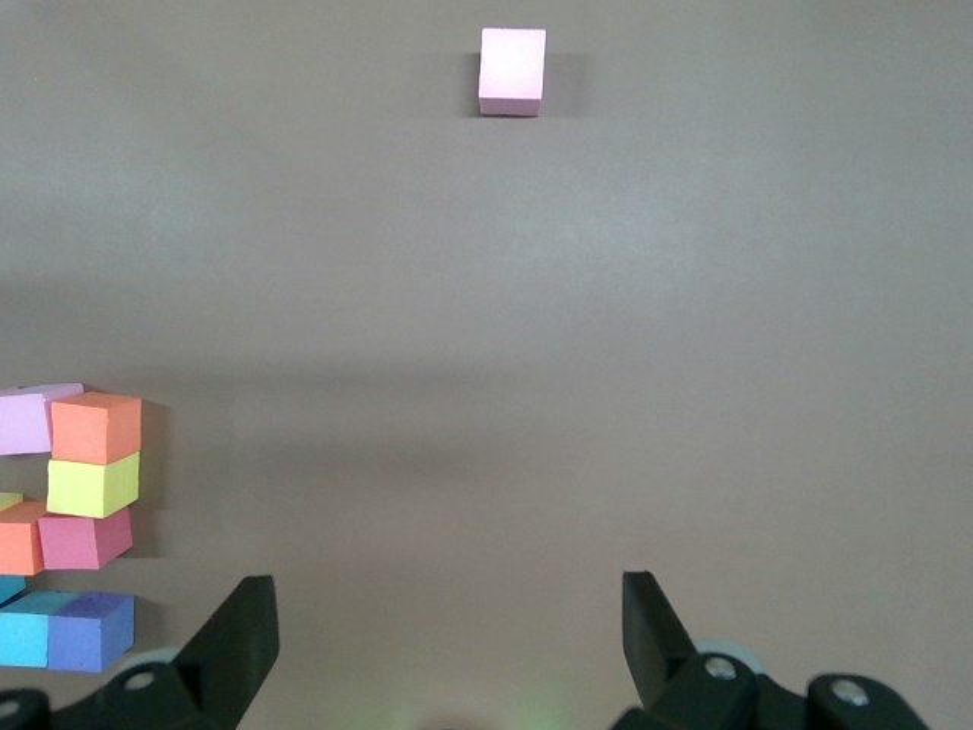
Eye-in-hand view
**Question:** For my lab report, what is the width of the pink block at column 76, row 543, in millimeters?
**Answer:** Close to 56 millimeters.

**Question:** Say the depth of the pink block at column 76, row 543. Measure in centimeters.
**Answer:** Its depth is about 62.7 centimeters.

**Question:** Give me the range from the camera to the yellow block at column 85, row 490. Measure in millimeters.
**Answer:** Roughly 617 millimeters.

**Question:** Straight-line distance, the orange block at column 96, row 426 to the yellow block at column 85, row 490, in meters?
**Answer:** Somewhere around 0.072 meters.

